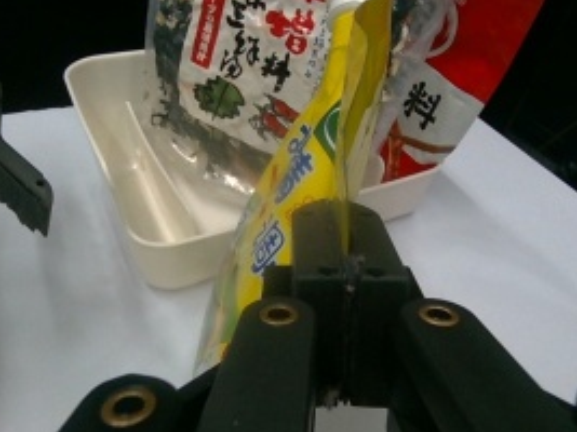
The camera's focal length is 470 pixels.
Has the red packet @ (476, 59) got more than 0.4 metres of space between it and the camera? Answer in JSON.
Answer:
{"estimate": false}
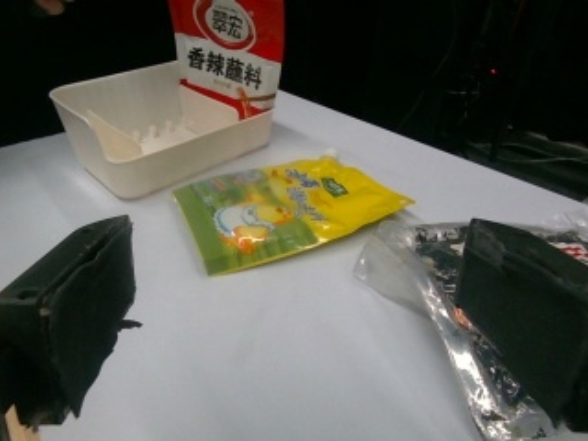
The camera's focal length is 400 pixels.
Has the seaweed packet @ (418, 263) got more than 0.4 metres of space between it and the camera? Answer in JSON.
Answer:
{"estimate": false}
